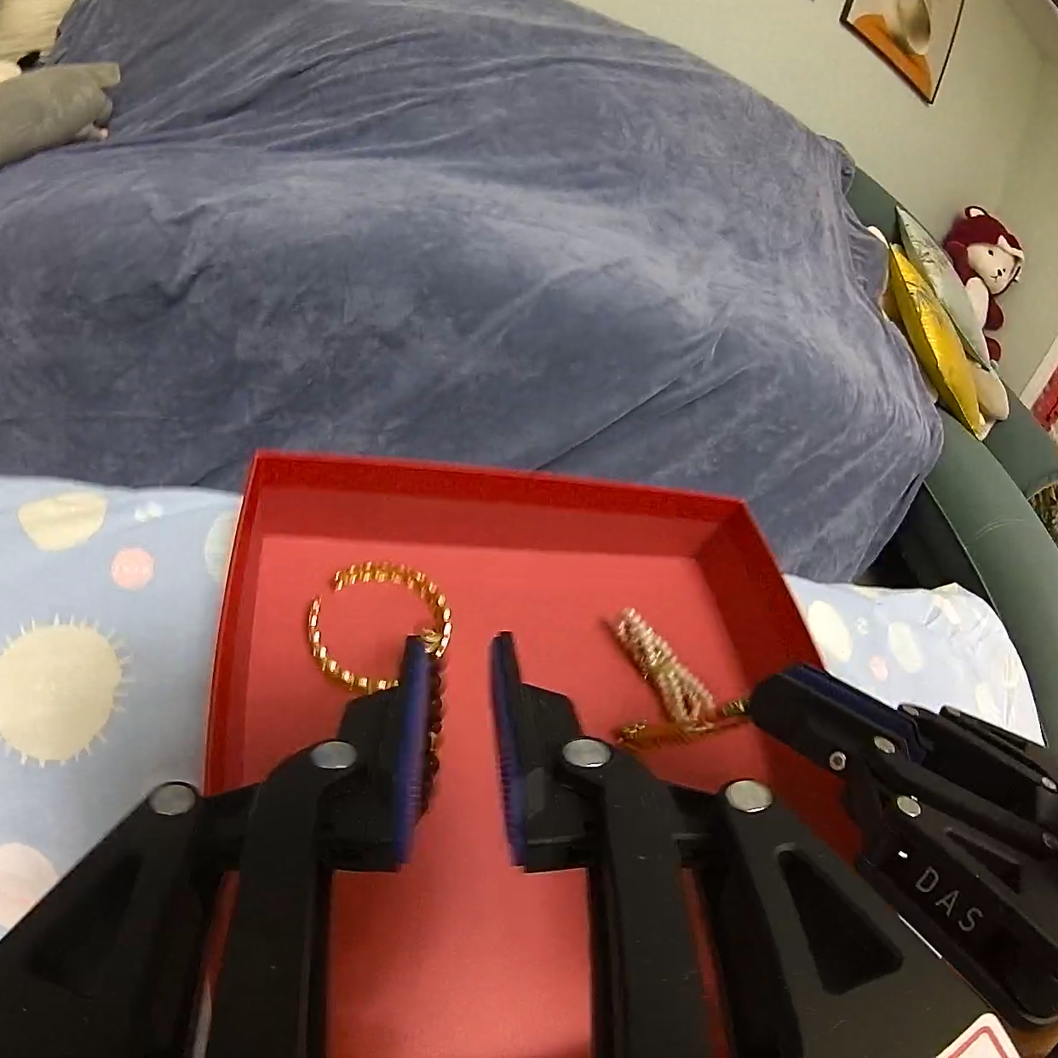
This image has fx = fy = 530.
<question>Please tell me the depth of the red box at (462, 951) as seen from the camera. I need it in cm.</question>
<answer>About 13.4 centimetres.</answer>
